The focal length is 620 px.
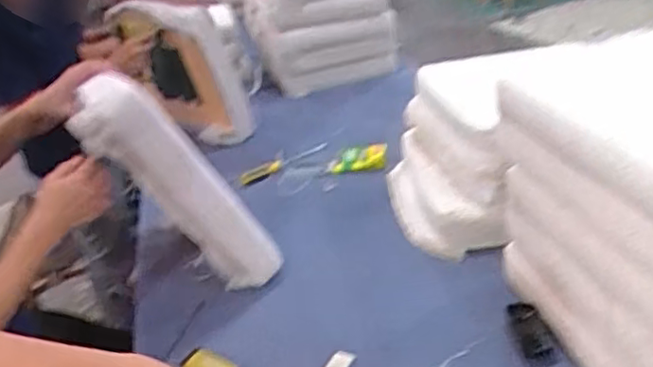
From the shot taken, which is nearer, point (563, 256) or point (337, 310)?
point (563, 256)

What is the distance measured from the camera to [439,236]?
130.5 cm

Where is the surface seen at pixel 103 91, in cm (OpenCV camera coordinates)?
(-37.6, -15.6, 105.3)

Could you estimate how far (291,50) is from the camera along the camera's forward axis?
221.8cm

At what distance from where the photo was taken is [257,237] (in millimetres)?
1213

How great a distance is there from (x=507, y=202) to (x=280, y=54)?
1.367m

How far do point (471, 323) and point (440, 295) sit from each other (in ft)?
0.378

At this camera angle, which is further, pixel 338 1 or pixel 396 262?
pixel 338 1

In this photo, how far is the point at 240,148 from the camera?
193.0 centimetres

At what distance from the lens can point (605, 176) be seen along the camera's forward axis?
75.1 centimetres

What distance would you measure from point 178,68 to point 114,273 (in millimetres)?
635

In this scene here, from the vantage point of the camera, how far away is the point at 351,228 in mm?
1465

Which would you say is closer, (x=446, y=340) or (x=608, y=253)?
(x=608, y=253)

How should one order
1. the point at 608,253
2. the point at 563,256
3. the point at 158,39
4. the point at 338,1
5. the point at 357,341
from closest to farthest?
the point at 608,253, the point at 563,256, the point at 357,341, the point at 158,39, the point at 338,1

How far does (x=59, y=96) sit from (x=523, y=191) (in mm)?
883

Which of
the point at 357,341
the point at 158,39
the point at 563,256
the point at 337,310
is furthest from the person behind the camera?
the point at 158,39

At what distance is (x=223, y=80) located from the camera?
6.126 feet

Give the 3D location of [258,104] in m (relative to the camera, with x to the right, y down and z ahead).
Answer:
(-0.218, -0.255, 2.012)

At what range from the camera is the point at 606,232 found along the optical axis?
0.808 metres

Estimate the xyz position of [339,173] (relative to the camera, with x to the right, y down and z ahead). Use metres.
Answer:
(0.033, -0.025, 1.596)

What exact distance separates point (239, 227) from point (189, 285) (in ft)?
0.836

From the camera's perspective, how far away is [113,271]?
1843mm

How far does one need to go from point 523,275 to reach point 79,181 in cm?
78.3
